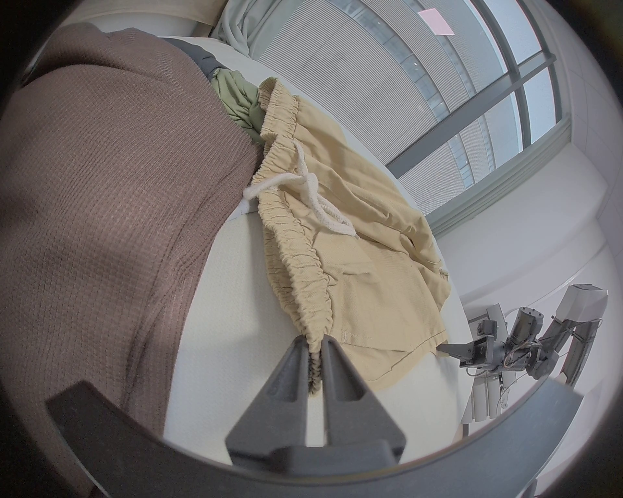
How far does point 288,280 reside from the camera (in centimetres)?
9.3

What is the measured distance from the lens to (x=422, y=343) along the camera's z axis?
0.555ft

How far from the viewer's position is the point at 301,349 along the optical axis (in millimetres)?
70

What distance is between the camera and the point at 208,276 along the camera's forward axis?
0.268ft

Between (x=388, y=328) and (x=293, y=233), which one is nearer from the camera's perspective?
(x=293, y=233)

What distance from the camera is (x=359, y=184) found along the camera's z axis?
0.174m

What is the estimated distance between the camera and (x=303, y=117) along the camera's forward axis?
5.27 inches

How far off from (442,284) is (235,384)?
0.402 metres

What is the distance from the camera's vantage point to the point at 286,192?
11.8 centimetres

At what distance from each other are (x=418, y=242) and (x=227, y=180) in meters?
0.261

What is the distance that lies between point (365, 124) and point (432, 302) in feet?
4.261

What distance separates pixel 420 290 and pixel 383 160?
4.657 ft

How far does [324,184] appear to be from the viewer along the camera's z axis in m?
0.143

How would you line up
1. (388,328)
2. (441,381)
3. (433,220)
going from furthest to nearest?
(433,220) → (441,381) → (388,328)

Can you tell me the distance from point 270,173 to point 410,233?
21.1 cm

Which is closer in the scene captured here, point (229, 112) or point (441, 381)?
point (229, 112)

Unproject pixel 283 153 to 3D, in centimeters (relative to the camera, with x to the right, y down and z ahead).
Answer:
(-2.0, -6.8, 11.0)

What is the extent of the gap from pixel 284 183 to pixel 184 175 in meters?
0.065

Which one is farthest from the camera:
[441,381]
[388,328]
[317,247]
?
[441,381]

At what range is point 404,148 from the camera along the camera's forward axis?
1172 millimetres

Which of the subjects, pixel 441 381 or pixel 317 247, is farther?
pixel 441 381

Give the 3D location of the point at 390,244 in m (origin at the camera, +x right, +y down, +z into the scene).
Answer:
(0.109, -0.007, 0.217)

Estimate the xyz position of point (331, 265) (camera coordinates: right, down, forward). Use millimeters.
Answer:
(14, 11, 110)
